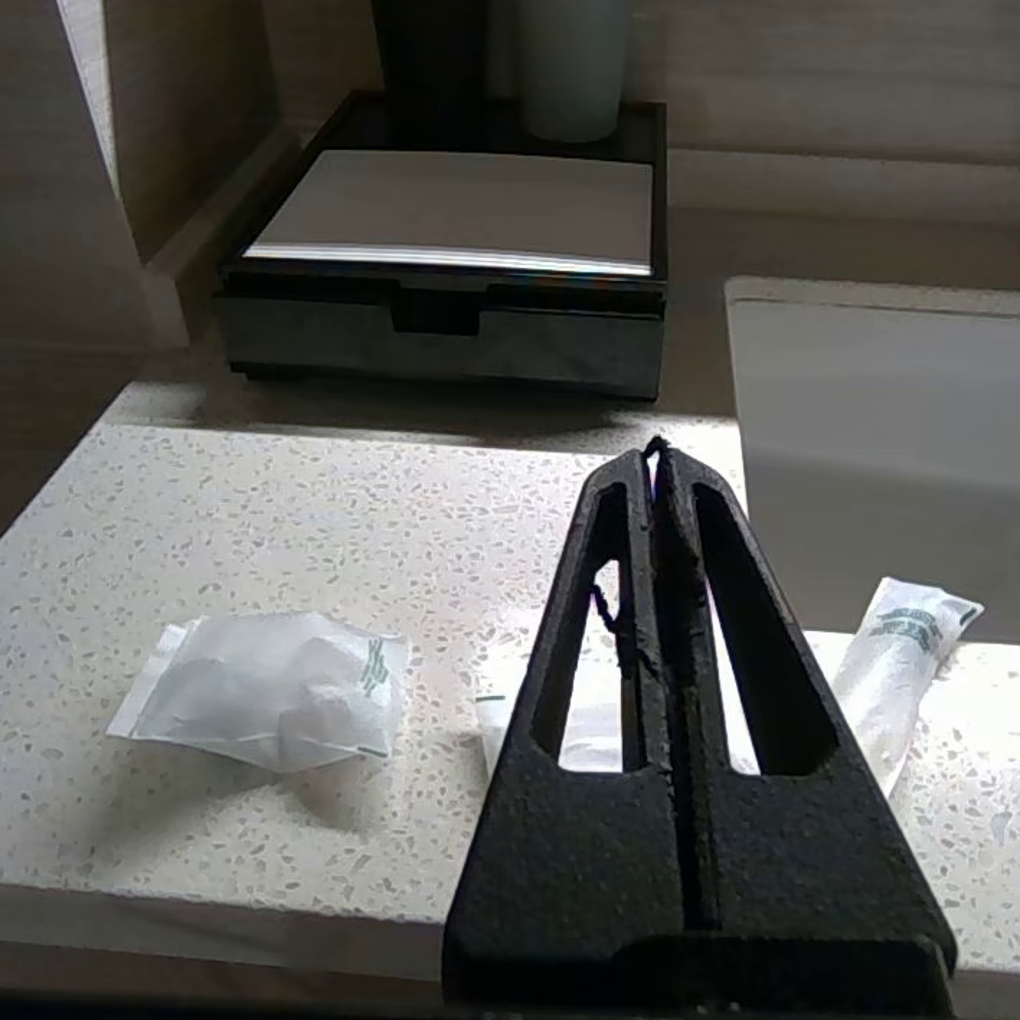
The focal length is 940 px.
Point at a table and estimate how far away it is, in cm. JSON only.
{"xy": [85, 549], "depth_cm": 40.8}
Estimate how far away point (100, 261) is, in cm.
48.9
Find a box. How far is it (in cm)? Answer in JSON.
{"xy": [445, 274], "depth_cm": 44.9}
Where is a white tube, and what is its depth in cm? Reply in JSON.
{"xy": [895, 667], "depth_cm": 33.7}
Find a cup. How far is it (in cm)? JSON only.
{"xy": [575, 64], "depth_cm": 56.5}
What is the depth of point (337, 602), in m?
0.385
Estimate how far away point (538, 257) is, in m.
0.463
